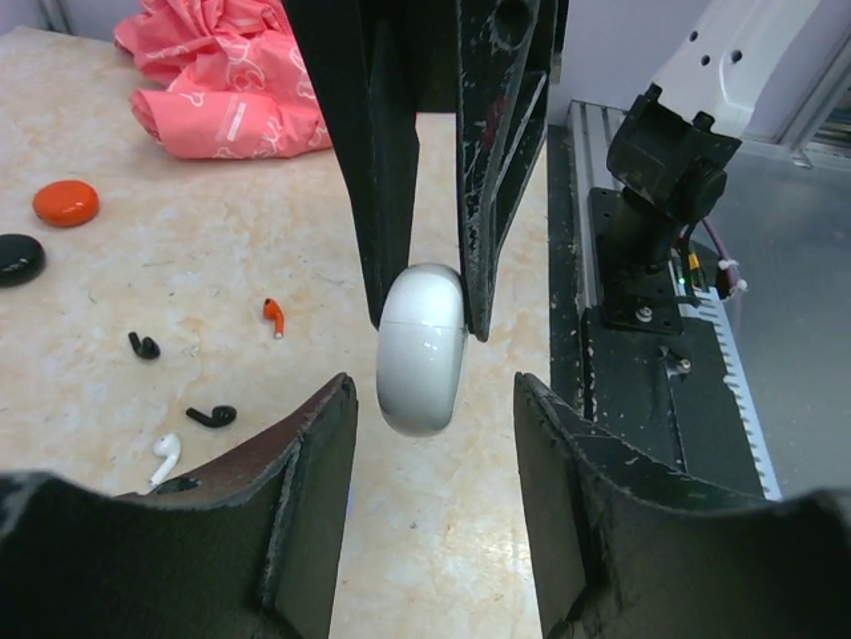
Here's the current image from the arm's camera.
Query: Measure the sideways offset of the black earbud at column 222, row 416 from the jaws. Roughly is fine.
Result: 5 inches to the left
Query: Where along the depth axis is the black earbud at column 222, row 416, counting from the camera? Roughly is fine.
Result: approx. 13 inches
